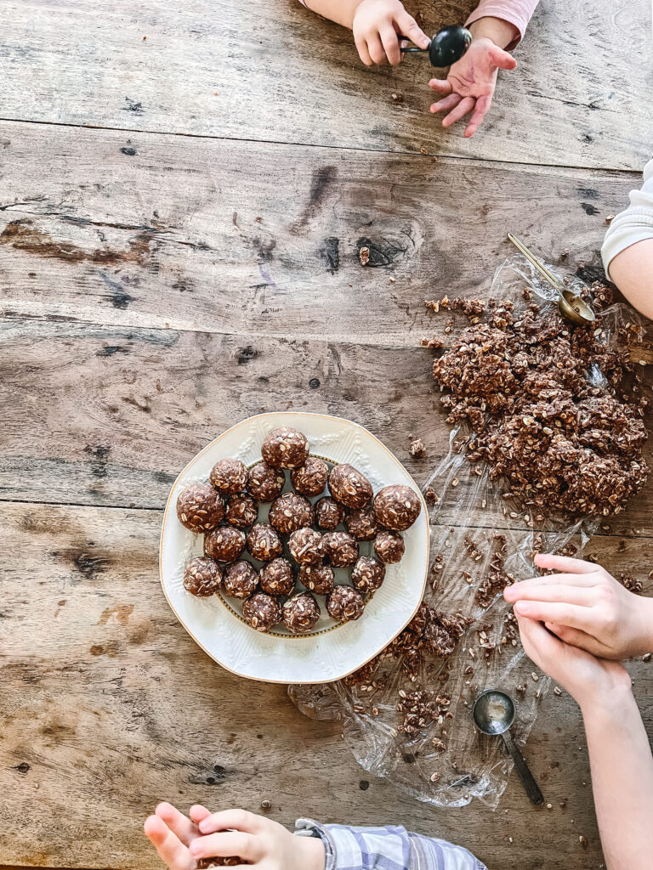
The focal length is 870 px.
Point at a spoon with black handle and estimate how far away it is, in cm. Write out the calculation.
Pixel: (444, 45)
Edges: (404, 53), (471, 39)
Span in the image = sqrt((471 - 404)**2 + (53 - 39)**2) = 68 px
Physical span ~ 6.7 cm
Distance from the camera = focal length * physical span / span in the image = 870 * 6.7 / 68 = 85.7 cm
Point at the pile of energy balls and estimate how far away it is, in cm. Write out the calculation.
Pixel: (293, 534)
Edges: (185, 528), (413, 522)
Span in the image = sqrt((413 - 185)**2 + (528 - 522)**2) = 228 px
Physical span ~ 22.1 cm
Distance from the camera = focal length * physical span / span in the image = 870 * 22.1 / 228 = 84.3 cm
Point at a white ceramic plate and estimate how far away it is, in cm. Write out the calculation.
Pixel: (326, 636)
Edges: (280, 680), (316, 414)
Span in the image = sqrt((316 - 280)**2 + (680 - 414)**2) = 268 px
Physical span ~ 26.6 cm
Distance from the camera = focal length * physical span / span in the image = 870 * 26.6 / 268 = 86.4 cm
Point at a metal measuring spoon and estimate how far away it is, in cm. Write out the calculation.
Pixel: (500, 723)
Edges: (483, 692), (540, 805)
Span in the image = sqrt((540 - 483)**2 + (805 - 692)**2) = 127 px
Physical span ~ 13.0 cm
Distance from the camera = focal length * physical span / span in the image = 870 * 13.0 / 127 = 89.1 cm
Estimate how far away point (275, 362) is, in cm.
92.1
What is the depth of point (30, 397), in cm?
91.0
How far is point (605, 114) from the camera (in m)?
0.97
